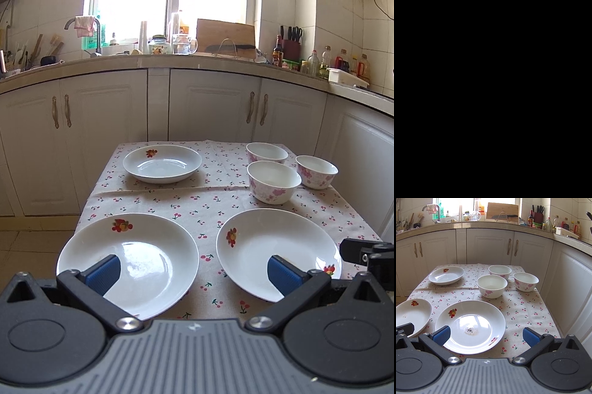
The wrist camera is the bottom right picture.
Q1. The bowls at (492, 286) vs the surface at (513, 385): is the first one farther from the camera?
A1. yes

Q2. Which of these is closer to the viewer: the surface at (502, 346) or the surface at (484, 247)?
A2. the surface at (502, 346)

Q3. I'd like to know which is nearer the camera: the surface at (437, 346) or the surface at (571, 245).
A3. the surface at (437, 346)

Q4. Depth to the surface at (561, 302), please.
A4. 77.5 cm

